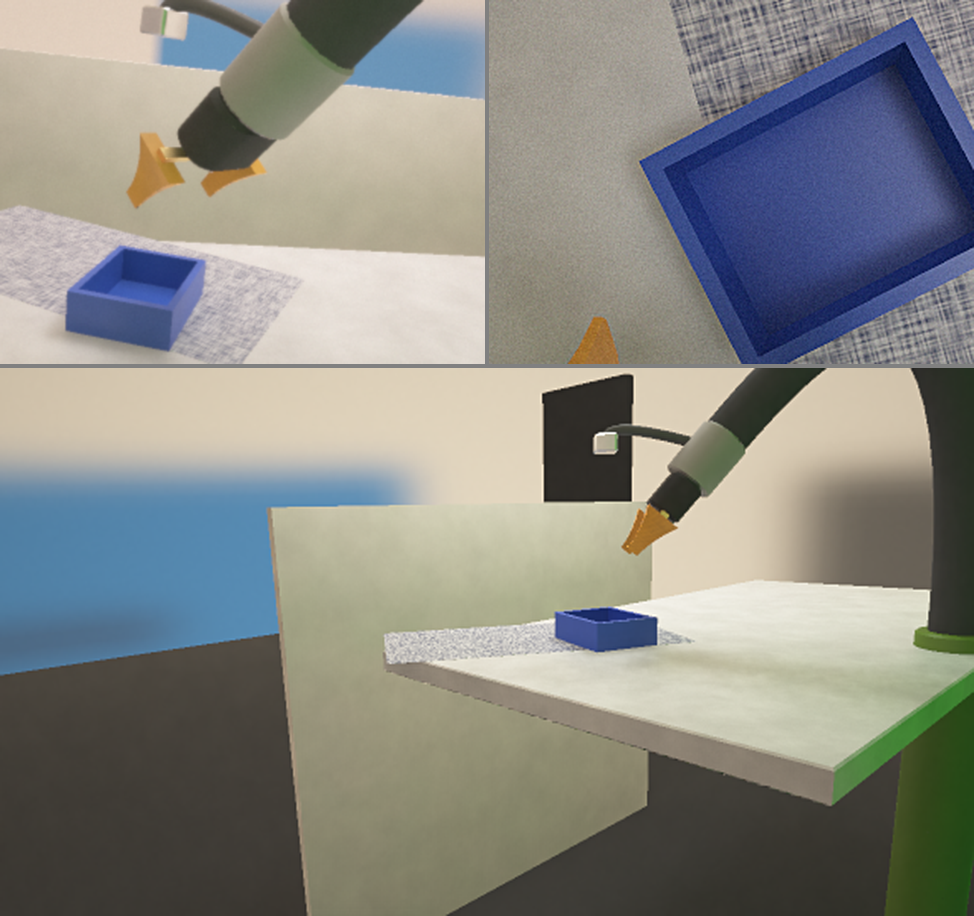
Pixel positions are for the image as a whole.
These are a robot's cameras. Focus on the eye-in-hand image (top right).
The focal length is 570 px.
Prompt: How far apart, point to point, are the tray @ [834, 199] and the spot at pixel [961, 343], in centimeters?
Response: 8.5 cm

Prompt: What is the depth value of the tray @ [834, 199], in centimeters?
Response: 25.0 cm

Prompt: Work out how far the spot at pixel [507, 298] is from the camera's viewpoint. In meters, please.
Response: 0.278 m

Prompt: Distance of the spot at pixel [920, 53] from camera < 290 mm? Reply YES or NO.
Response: YES

